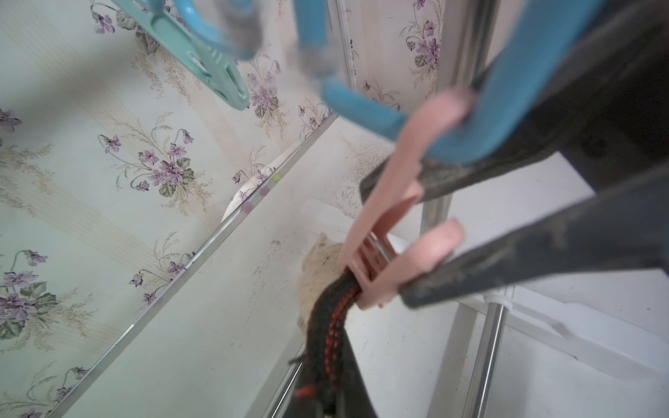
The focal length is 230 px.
depth offset the surface at [154, 254] relative to the surface at [423, 398] = 157 mm
distance from the surface at [154, 254] to the surface at [70, 331] = 133 mm
depth at the surface at [157, 142] = 358 mm
